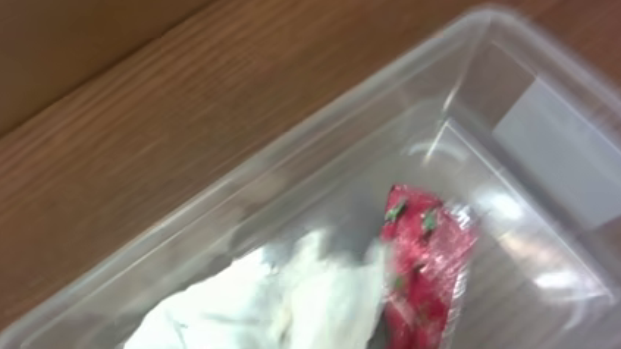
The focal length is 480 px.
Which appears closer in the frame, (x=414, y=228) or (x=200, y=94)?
(x=414, y=228)

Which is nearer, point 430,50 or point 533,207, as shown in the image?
point 430,50

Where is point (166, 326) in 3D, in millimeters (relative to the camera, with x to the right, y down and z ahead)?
(-90, 95, 283)

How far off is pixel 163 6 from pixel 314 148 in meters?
0.187

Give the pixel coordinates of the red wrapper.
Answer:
[423,289]

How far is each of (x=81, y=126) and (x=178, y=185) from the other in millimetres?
98

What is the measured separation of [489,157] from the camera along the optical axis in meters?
0.337

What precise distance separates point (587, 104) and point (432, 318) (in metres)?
0.144

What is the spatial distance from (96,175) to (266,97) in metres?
0.144

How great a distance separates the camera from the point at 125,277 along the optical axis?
0.792 ft

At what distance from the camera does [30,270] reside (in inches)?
12.60

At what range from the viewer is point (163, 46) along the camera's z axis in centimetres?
38.8

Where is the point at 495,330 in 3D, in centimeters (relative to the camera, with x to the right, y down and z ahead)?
(11.2, 9.6, 30.0)

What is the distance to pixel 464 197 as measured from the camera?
0.331 meters

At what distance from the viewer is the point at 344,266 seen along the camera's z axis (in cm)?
28.9

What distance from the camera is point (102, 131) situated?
361 millimetres

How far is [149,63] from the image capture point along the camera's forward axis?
382 mm

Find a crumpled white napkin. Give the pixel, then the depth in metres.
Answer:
(270, 340), 0.284 metres

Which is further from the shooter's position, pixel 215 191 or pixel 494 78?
pixel 494 78
